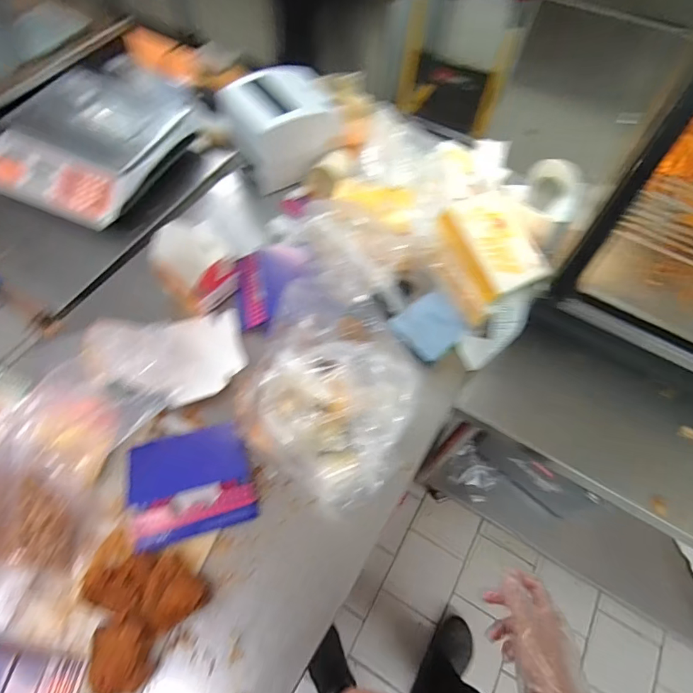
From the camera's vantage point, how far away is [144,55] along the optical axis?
1203mm

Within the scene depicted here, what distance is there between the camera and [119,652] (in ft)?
1.809

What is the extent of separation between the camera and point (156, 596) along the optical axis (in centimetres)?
57.4

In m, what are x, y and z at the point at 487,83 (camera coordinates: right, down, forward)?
(0.669, -1.244, 2.045)

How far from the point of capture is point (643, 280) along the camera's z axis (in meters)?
0.762

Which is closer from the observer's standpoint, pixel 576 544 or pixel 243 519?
pixel 243 519

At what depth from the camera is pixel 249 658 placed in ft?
1.923

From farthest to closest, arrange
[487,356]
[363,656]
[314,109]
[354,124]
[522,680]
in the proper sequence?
[363,656] → [354,124] → [314,109] → [487,356] → [522,680]

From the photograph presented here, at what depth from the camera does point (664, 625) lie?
1.314m

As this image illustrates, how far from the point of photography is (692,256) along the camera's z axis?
0.775 meters

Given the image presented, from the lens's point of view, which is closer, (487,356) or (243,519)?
(243,519)

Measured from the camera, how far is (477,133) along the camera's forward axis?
84.16 inches

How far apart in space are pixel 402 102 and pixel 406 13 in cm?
41.1

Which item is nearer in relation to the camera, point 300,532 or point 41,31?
point 300,532

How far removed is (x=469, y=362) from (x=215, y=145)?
0.814 m

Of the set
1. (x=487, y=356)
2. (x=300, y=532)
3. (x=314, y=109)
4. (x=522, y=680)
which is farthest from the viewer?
(x=314, y=109)

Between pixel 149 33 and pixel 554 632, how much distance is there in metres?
1.653

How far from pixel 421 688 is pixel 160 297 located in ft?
4.294

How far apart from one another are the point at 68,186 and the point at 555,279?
3.147 ft

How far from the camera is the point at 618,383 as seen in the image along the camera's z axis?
842 mm

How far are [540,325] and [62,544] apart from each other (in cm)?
89.0

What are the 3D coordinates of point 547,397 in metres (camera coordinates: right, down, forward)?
(0.422, 0.107, 0.908)

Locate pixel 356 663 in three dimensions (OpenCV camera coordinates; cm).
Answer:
(3.1, 94.1, 128.5)
